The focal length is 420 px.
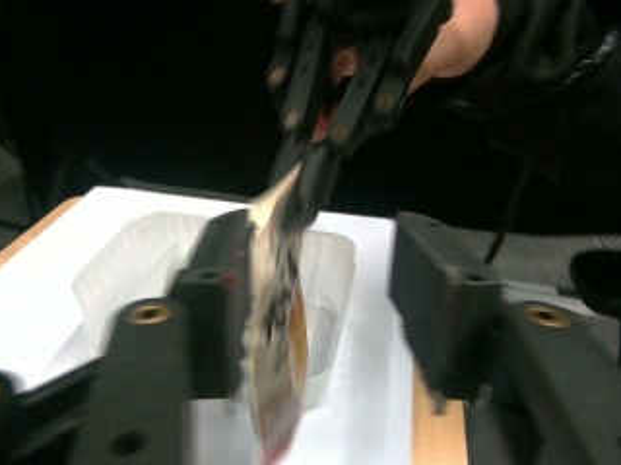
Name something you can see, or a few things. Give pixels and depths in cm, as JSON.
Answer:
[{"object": "blurred pouch", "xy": [278, 328], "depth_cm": 17.3}, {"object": "tub", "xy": [129, 262], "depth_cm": 42.3}]

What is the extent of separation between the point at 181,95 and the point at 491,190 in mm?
984

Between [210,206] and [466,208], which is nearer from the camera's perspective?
[210,206]

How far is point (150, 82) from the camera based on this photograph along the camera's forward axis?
1254 millimetres

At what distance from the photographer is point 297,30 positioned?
0.196 meters

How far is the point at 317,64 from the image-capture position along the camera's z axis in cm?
19.2

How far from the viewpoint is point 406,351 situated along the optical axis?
1.365 ft

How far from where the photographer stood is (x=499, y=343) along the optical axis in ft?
0.237

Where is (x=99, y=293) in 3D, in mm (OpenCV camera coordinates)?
(-197, 57, 381)

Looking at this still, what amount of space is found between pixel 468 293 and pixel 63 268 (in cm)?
53.7

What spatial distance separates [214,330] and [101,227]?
1.855 feet

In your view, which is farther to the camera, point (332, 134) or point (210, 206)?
point (210, 206)

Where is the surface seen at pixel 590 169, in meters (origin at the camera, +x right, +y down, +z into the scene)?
(0.211, -0.048, 0.330)

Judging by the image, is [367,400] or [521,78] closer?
[521,78]

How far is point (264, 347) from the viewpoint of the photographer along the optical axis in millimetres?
164

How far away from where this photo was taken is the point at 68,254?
1.707ft

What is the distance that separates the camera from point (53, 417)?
59 millimetres

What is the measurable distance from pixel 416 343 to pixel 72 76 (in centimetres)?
153.4
